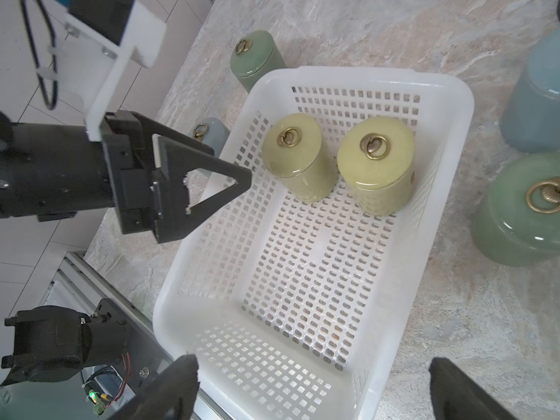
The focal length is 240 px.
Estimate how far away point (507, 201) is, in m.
0.204
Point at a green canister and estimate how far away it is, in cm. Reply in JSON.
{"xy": [549, 207], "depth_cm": 18.8}
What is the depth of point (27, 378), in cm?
31.9
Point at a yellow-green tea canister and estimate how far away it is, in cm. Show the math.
Position in the image: (297, 156)
Endpoints: (280, 119), (316, 201)
Span in the image = √((316 − 280)² + (201 − 119)²) = 90 px
Physical span ≈ 11.6 cm
Distance from the camera = focal length × physical span ÷ span in the image = 240 × 11.6 ÷ 90 = 30.9 cm
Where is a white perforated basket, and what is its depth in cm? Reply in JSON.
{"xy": [287, 294], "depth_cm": 35.5}
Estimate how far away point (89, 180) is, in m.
0.169
